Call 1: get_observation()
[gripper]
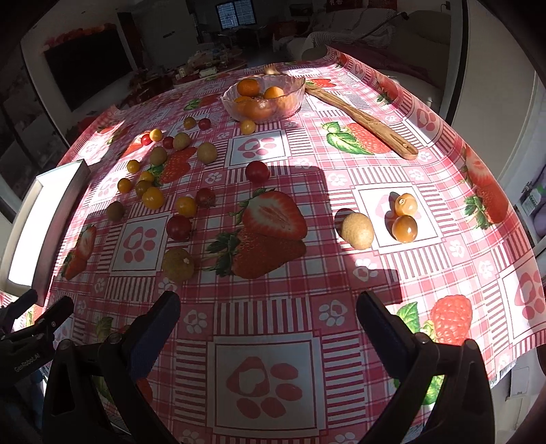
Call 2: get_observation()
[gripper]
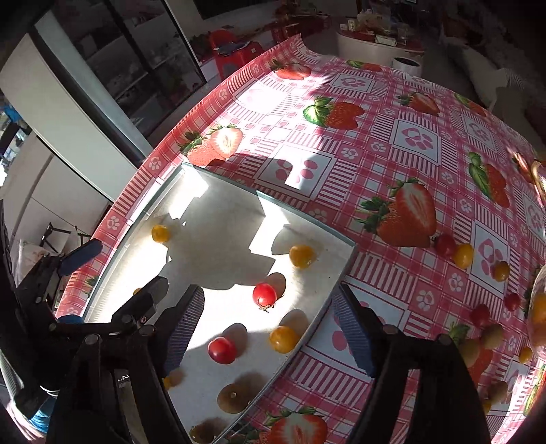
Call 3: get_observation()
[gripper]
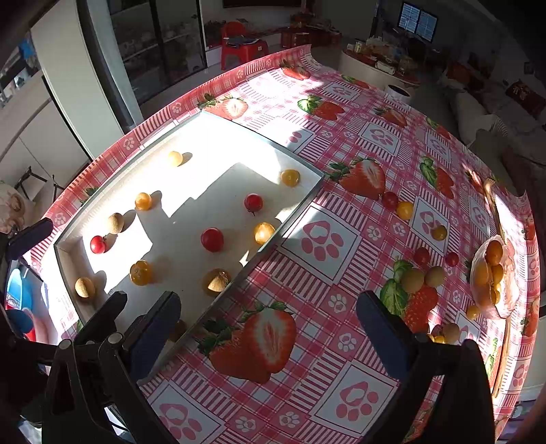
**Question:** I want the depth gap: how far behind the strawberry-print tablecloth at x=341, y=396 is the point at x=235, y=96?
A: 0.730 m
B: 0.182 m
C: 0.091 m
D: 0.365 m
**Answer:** B

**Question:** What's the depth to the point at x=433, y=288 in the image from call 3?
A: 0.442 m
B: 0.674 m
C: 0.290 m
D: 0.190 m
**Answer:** D

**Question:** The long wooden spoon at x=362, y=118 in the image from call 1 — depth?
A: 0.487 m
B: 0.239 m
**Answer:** B

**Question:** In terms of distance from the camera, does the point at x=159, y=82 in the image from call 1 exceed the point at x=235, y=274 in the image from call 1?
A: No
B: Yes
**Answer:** B

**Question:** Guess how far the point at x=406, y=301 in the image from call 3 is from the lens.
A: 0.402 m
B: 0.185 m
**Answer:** B

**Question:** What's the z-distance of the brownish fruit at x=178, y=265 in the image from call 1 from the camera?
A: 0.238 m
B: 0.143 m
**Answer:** B

